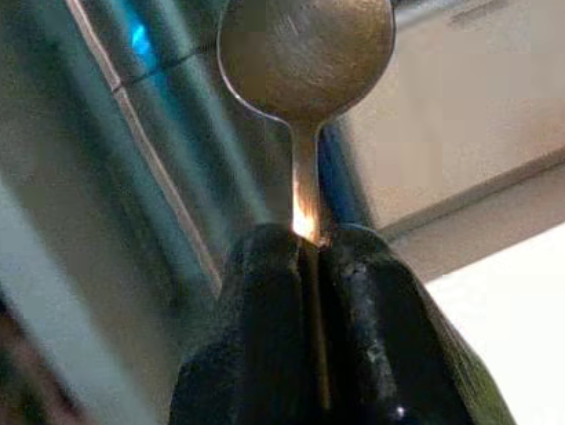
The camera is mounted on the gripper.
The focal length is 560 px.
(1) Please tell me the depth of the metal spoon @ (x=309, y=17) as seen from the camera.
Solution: 128 mm
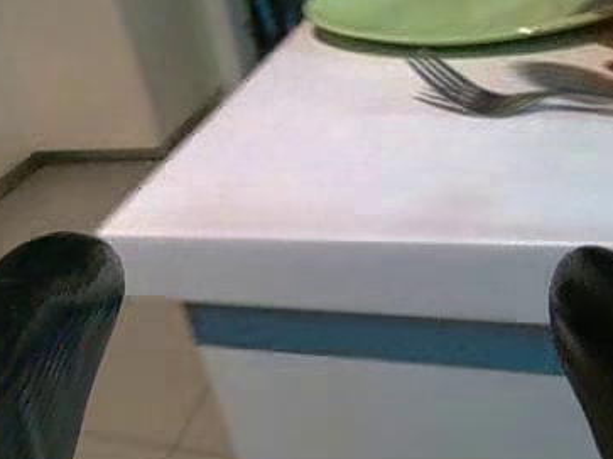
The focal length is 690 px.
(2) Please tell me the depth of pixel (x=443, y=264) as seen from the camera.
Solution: 245 mm
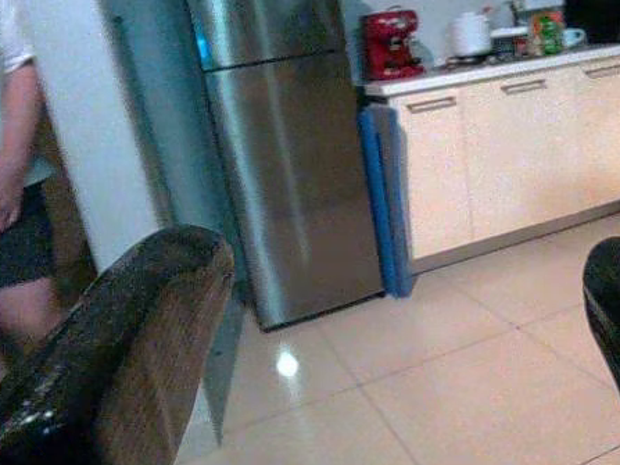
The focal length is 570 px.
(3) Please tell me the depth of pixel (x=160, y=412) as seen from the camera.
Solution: 78 mm
